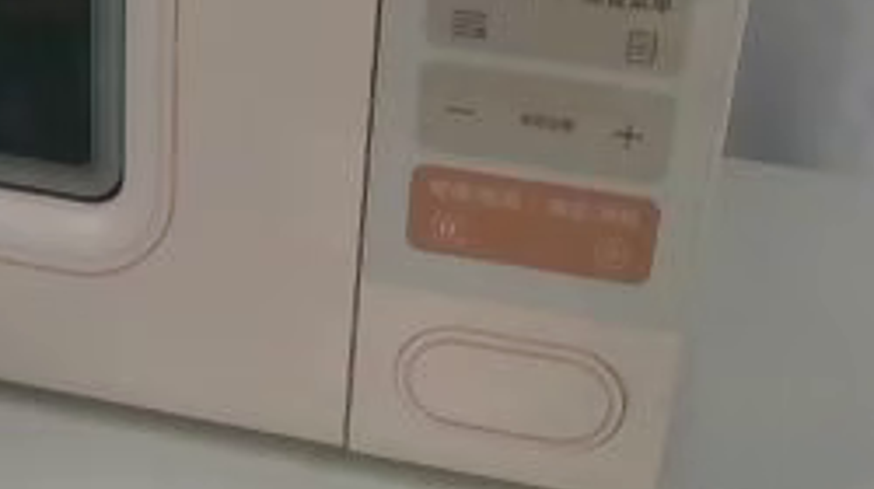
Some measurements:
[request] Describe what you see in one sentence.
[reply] A tilted, slightly blurry close-up shows the lower part of a pale pinkish microwave, with the corner of its dark door window on the left and a control panel with grey and orange sections above an oval button on the right.
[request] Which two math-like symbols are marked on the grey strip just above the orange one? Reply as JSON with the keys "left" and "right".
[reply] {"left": "-", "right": "+"}
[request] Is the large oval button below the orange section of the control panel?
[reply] Yes, it is below the orange section.
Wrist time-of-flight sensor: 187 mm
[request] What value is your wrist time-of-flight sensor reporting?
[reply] 187 mm
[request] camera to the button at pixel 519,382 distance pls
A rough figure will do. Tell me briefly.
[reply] About 35 cm from the camera.
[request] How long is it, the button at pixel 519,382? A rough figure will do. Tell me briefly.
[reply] It's about 6 cm long.
